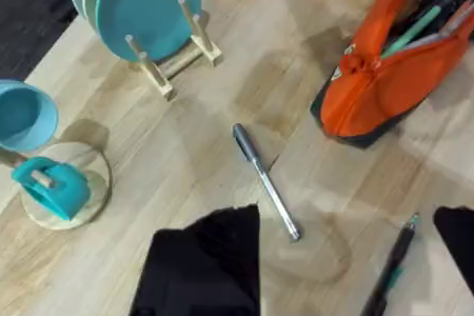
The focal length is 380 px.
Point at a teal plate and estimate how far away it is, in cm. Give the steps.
Location: (142, 15)
Endpoints: (97, 26), (189, 26)
Size in pixels = 189 − 97 = 92 px
Real size ≈ 10.0 cm
Distance from the camera = focal length × real size / size in pixels = 380 × 10.0 / 92 = 41.3 cm
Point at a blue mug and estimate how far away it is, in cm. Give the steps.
Location: (14, 110)
Endpoints: (5, 80), (5, 147)
Size in pixels = 147 − 80 = 67 px
Real size ≈ 5.4 cm
Distance from the camera = focal length × real size / size in pixels = 380 × 5.4 / 67 = 30.6 cm
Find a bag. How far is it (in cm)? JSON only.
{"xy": [376, 87], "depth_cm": 34.4}
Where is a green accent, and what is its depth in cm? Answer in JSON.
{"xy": [430, 15], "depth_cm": 39.9}
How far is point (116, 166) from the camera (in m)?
0.43
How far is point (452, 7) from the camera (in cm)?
40.4
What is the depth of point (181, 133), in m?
0.43
